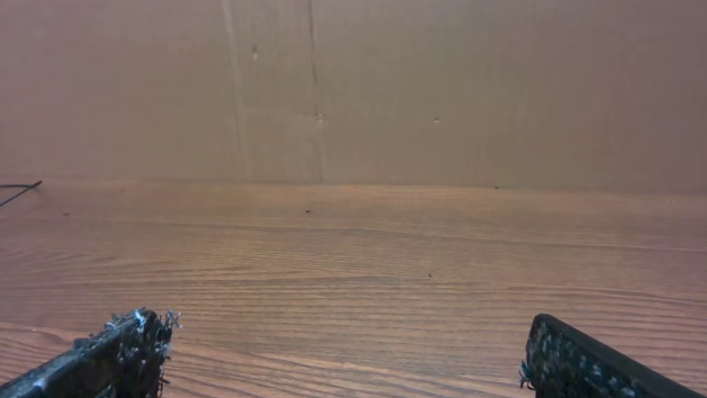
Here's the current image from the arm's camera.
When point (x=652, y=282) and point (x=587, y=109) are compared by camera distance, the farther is point (x=587, y=109).
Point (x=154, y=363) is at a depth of 85 mm.
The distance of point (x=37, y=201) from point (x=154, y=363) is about 768 mm.
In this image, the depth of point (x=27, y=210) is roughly 614 mm.
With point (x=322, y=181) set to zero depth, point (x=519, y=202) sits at -107 mm.
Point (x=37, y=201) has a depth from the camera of 647 mm.
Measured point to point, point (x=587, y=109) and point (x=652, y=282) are 274 mm apart.
